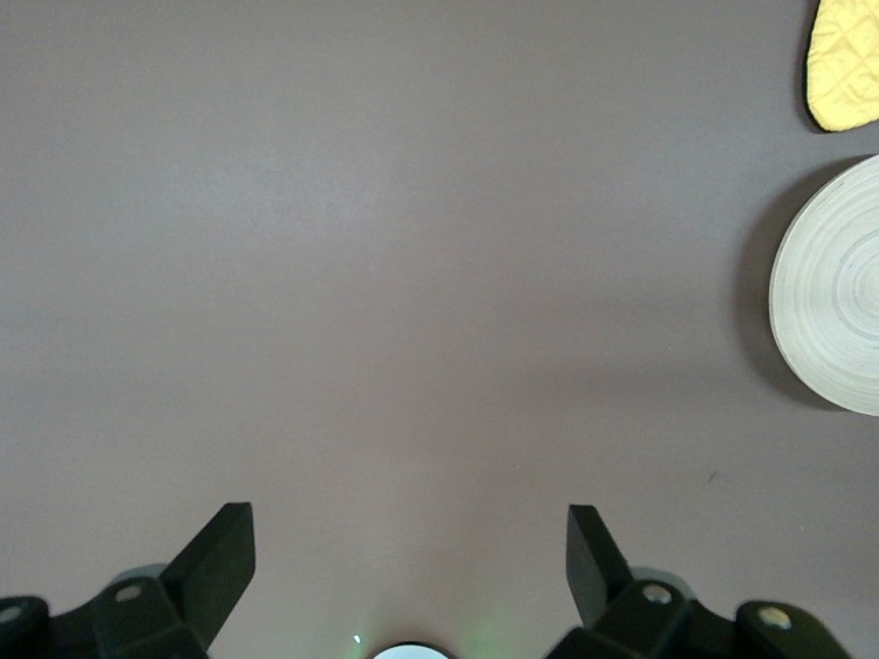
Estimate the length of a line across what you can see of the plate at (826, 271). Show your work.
Real size ≈ 23.2 cm
Edge pixels: (824, 187), (824, 396)
Size in pixels = 396 - 187 = 209 px
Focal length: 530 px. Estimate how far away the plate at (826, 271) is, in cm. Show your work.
Distance from the camera = focal length * real size / size in pixels = 530 * 23.2 / 209 = 58.8 cm
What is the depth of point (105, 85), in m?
0.606
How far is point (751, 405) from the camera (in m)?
0.651
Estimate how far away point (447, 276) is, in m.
0.632
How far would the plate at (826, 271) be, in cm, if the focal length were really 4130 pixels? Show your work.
Distance from the camera = focal length * real size / size in pixels = 4130 * 23.2 / 209 = 458.4 cm
